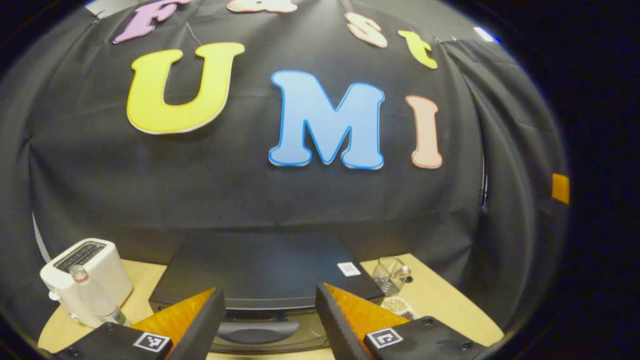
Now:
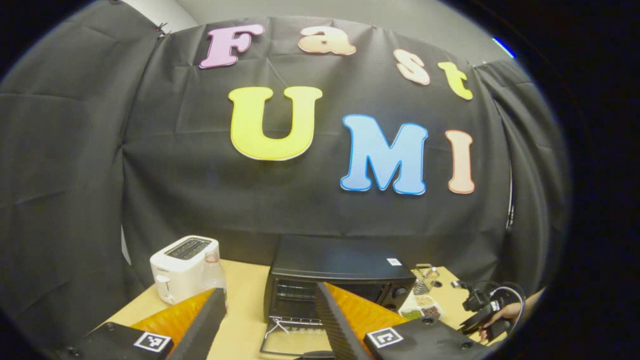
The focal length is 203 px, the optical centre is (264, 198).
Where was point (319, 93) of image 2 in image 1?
[240, 48]
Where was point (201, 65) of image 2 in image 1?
[115, 40]
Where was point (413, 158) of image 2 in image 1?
[367, 123]
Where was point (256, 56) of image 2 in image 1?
[176, 23]
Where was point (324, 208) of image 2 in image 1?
[247, 192]
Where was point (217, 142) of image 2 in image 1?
[115, 119]
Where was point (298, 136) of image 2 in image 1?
[207, 99]
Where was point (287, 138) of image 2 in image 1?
[192, 102]
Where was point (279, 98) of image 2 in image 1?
[190, 59]
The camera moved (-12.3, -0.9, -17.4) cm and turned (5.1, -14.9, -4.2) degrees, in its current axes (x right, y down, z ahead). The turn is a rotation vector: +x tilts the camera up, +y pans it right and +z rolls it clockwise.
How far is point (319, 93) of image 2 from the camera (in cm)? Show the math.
Same point in image 1: (240, 48)
Lens distortion: too large to triangulate
Estimated depth ~ 66.6 cm
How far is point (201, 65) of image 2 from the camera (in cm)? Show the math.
Same point in image 1: (115, 40)
Lens distortion: too large to triangulate
Estimated depth ~ 73.8 cm
